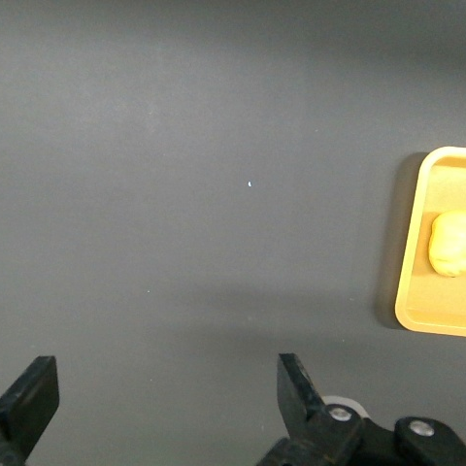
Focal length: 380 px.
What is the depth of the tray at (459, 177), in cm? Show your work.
Real size ≈ 26.5 cm
Edges: (447, 147), (447, 333)
Apparent size = 333 - 147 = 186 px
Distance from the camera = focal length × real size / apparent size = 380 × 26.5 / 186 = 54.1 cm
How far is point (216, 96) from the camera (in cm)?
53.4
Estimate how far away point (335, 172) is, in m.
0.542
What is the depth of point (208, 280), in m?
0.570
